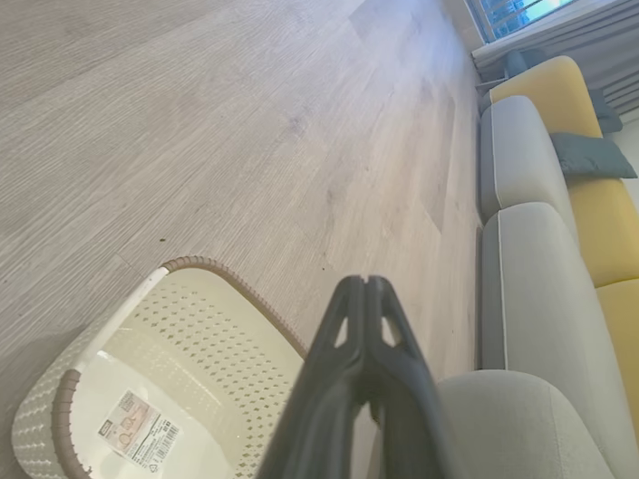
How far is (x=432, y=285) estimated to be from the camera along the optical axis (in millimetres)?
1351

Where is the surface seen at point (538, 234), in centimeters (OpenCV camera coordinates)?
(87.1, -1.8, 167.9)

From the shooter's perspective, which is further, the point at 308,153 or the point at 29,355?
the point at 308,153

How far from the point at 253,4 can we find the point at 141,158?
23.12 inches

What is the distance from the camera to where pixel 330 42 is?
1329 millimetres

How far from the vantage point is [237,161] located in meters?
0.817

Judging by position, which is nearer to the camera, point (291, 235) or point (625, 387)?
point (291, 235)

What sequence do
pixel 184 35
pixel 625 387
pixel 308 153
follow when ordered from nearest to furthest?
pixel 184 35, pixel 308 153, pixel 625 387

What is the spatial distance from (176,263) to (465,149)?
211.7 cm

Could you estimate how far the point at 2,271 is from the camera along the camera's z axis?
0.478 m

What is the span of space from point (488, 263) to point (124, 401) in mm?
1520

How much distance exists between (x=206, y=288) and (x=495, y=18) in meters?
4.205

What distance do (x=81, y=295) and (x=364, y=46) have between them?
134.2 centimetres

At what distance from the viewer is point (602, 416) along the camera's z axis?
106.6 cm

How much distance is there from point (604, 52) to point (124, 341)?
416.7 centimetres

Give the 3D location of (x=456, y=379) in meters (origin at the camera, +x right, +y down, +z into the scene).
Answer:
(0.265, 0.275, 0.843)

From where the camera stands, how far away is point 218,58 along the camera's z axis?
86.7cm

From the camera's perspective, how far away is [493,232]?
73.95 inches

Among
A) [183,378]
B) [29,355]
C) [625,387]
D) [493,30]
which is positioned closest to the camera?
[29,355]

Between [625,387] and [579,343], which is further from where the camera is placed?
[625,387]

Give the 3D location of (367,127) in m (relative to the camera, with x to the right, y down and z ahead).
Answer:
(0.144, -0.342, 1.338)

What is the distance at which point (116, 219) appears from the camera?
59.6cm

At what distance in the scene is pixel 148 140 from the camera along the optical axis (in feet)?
2.215
